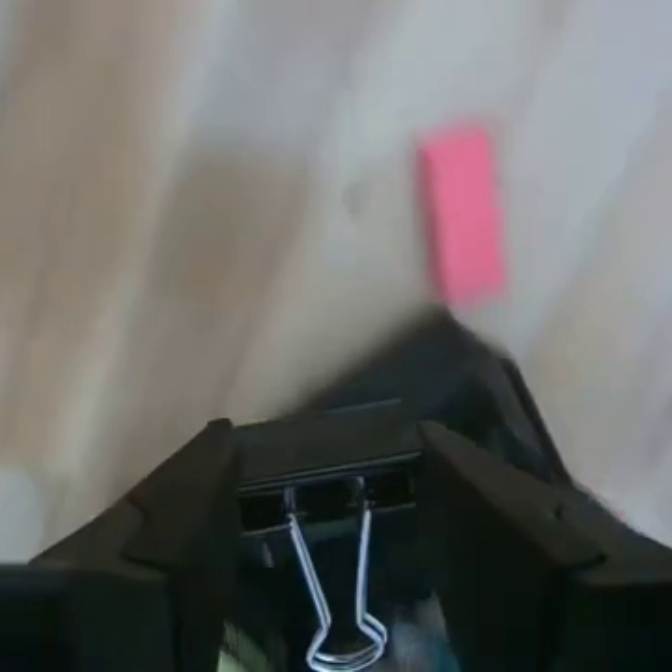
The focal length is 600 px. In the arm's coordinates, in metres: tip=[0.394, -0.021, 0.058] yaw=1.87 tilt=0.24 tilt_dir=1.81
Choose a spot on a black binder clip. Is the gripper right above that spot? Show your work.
Black binder clip: at (327, 458)
Where the gripper would land: (327, 439)
Gap right in the picture ≈ -0.002 m
Gap up in the picture ≈ 0.002 m
Picture right, in the arm's axes = (cos(yaw), sin(yaw)) = (cos(1.87), sin(1.87)) = (-0.295, 0.956)
Picture up, in the arm's axes = (-sin(yaw), cos(yaw)) = (-0.956, -0.295)
Move = gap right * picture right + gap up * picture up = -0.002 * (-0.295, 0.956) + 0.002 * (-0.956, -0.295) = (-0.001, -0.003) m
Goal = tip + move = (0.394, -0.021) + (-0.001, -0.003) = (0.393, -0.024) m
Length of the move = sqrt((-0.001)^2 + (-0.003)^2) = 0.003 m
Lined up (within 0.02 m)? 0.003 < 0.02, so yes
